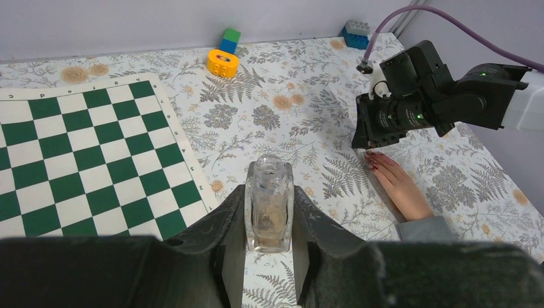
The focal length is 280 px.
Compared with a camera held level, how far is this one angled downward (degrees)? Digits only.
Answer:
56
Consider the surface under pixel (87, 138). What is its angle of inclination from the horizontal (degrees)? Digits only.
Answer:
0
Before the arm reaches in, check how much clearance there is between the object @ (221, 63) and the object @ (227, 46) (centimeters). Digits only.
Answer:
2
